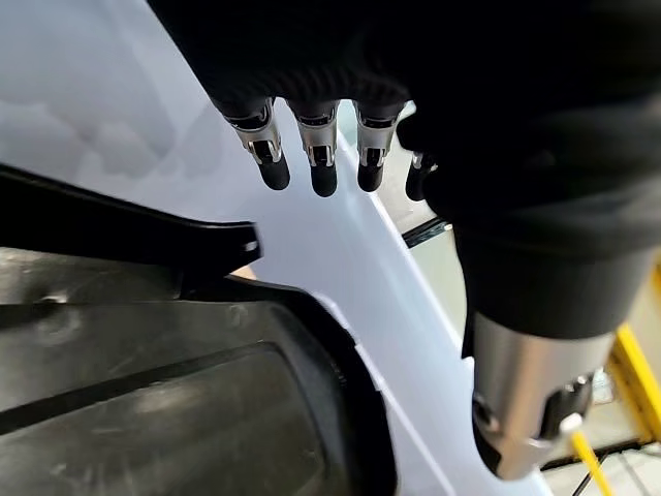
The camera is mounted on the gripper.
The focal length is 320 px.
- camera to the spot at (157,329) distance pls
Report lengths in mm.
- 124 millimetres.
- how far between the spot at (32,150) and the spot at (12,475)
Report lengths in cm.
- 21 centimetres.
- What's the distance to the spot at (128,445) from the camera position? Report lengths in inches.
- 4 inches.
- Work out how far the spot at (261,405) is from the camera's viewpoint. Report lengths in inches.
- 5 inches.
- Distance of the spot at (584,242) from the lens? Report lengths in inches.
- 2 inches.
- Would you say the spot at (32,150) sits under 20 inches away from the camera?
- Yes.
